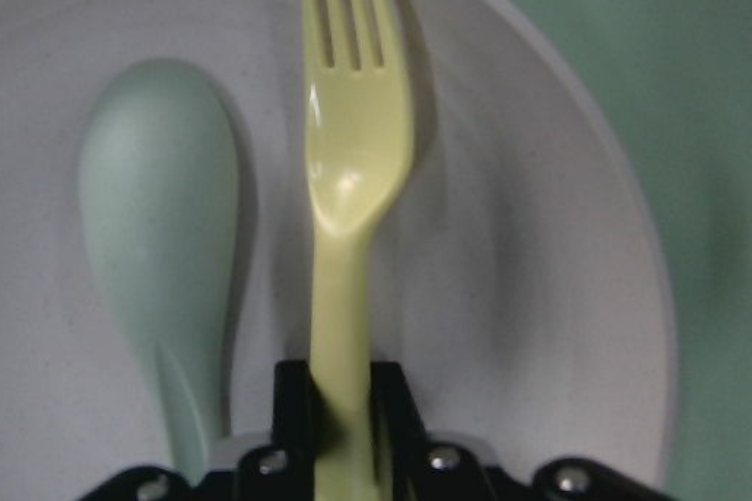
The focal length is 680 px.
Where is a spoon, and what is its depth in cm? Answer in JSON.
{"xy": [159, 173], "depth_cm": 14.5}
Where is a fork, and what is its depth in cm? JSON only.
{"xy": [358, 86], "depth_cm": 14.1}
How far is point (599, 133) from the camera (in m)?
0.129
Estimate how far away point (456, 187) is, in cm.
14.8
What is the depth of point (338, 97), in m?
0.142
